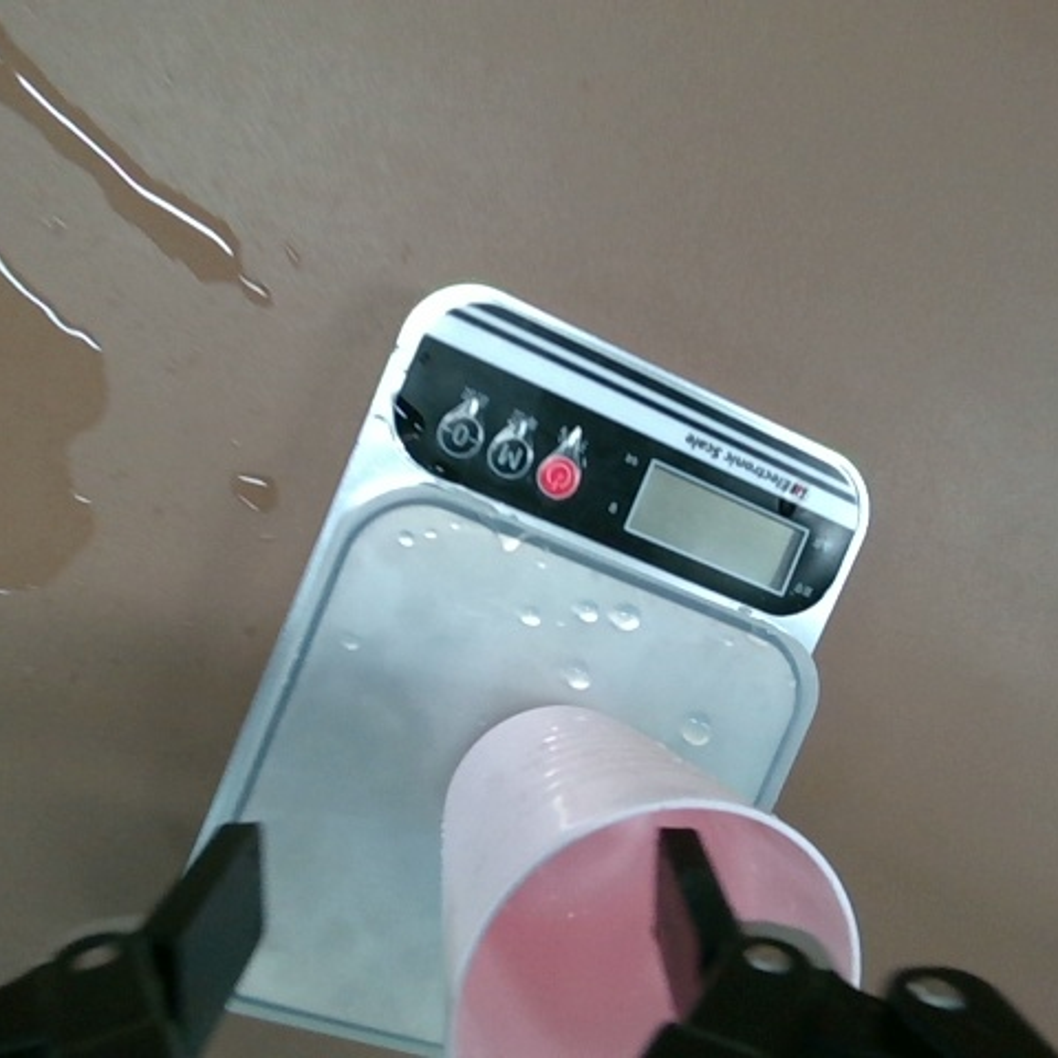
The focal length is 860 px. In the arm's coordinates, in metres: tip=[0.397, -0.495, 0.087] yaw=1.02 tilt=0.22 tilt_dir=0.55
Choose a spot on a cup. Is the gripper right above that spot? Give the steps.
Cup: pixel (563, 794)
Where the gripper would land: (460, 861)
Gap right in the image ≈ 0.021 m
Gap up in the image ≈ 0.010 m
Image right, in the arm's axes = (cos(yaw), sin(yaw)) = (cos(1.02), sin(1.02)) = (0.523, 0.852)
Image up, in the arm's axes = (-sin(yaw), cos(yaw)) = (-0.852, 0.523)
Move = gap right * image right + gap up * image up = 0.021 * (0.523, 0.852) + 0.010 * (-0.852, 0.523) = (0.002, 0.023) m
New position = tip + move = (0.397, -0.495) + (0.002, 0.023) = (0.399, -0.472) m
Length of the move = sqrt(0.002^2 + 0.023^2) = 0.023 m
Lined up (within 0.02 m)? 0.023 >= 0.02, so no
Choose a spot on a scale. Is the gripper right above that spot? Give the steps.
Scale: pixel (558, 527)
Where the gripper would land: (460, 861)
Gap right in the image ≈ 0.038 m
Gap up in the image ≈ 0.050 m
Image right, in the arm's axes = (cos(yaw), sin(yaw)) = (cos(1.02), sin(1.02)) = (0.523, 0.852)
Image up, in the arm's axes = (-sin(yaw), cos(yaw)) = (-0.852, 0.523)
Move = gap right * image right + gap up * image up = 0.038 * (0.523, 0.852) + 0.050 * (-0.852, 0.523) = (-0.023, 0.059) m
New position = tip + move = (0.397, -0.495) + (-0.023, 0.059) = (0.374, -0.436) m
Length of the move = sqrt((-0.023)^2 + 0.059^2) = 0.063 m
Lined up (within 0.02 m)? 0.063 >= 0.02, so no
